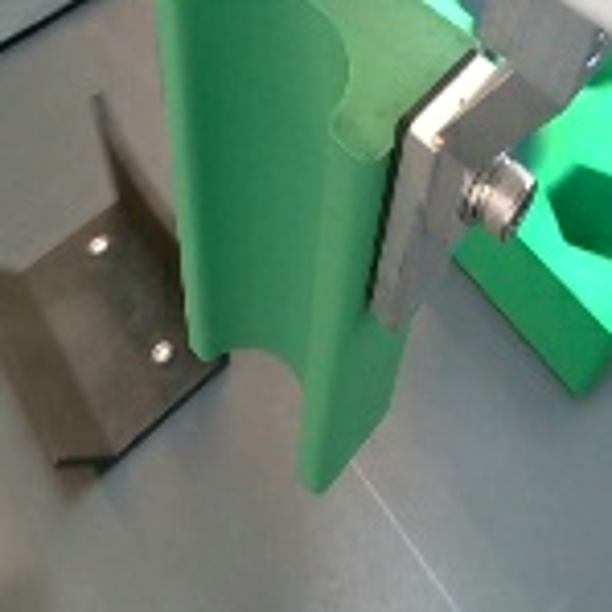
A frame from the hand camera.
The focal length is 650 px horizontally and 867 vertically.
Subtracting the depth of pixel (577, 55) from that of pixel (236, 67) gives 2 inches.
Pixel (605, 507) appears at a camera distance of 14 inches.
From the lens, pixel (577, 236) is about 15 inches away.
Of pixel (445, 330) and pixel (338, 334), the more distant from the viewpoint is pixel (445, 330).
